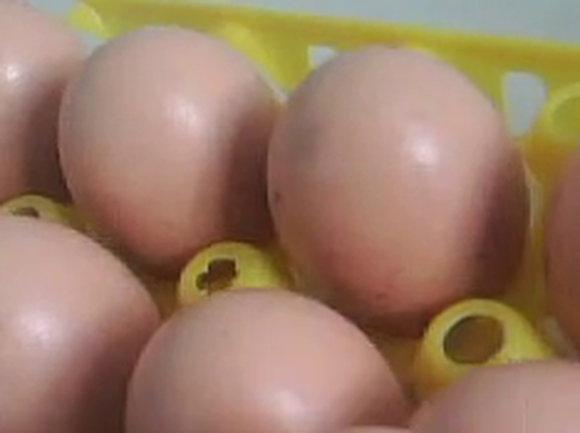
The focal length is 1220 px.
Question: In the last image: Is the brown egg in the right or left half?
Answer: right

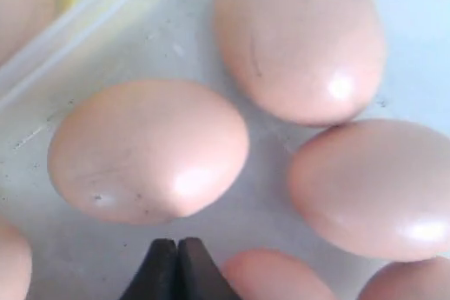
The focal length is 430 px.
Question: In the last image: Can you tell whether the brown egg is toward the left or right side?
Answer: left

